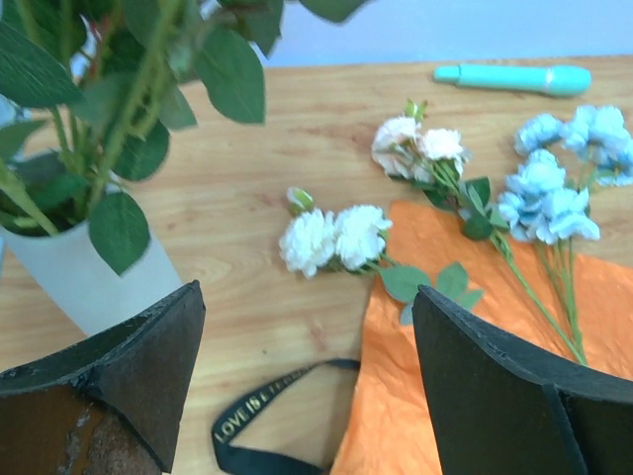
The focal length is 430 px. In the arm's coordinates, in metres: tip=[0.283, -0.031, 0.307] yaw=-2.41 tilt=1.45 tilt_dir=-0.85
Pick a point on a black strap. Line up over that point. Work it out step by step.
Black strap: pixel (235, 455)
Spot straight below the gripper: (288, 427)
Error right in the picture ≈ -0.047 m
Error up in the picture ≈ -0.025 m
Picture right, in the arm's axes = (cos(yaw), sin(yaw)) = (cos(-2.41), sin(-2.41)) = (-0.744, -0.668)
Picture up, in the arm's axes = (-sin(yaw), cos(yaw)) = (0.668, -0.744)
Move = error right × picture right + error up × picture up = -0.047 × (-0.744, -0.668) + (-0.025) × (0.668, -0.744) = (0.018, 0.050) m
Target = tip + move = (0.283, -0.031) + (0.018, 0.050) = (0.301, 0.019) m
Length of the move = √(0.018² + 0.050²) = 0.053 m
Lined up before moving (within 0.02 m)? 0.053 ≥ 0.02, so no
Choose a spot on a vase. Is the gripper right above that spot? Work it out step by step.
Vase: pixel (102, 297)
Spot straight below the gripper: (288, 427)
Error right in the picture ≈ -0.136 m
Error up in the picture ≈ 0.061 m
Picture right, in the arm's axes = (cos(yaw), sin(yaw)) = (cos(-2.41), sin(-2.41)) = (-0.744, -0.668)
Picture up, in the arm's axes = (-sin(yaw), cos(yaw)) = (0.668, -0.744)
Move = error right × picture right + error up × picture up = -0.136 × (-0.744, -0.668) + 0.061 × (0.668, -0.744) = (0.142, 0.045) m
Target = tip + move = (0.283, -0.031) + (0.142, 0.045) = (0.425, 0.014) m
Length of the move = √(0.142² + 0.045²) = 0.149 m
Lined up (within 0.02 m)? 0.149 ≥ 0.02, so no
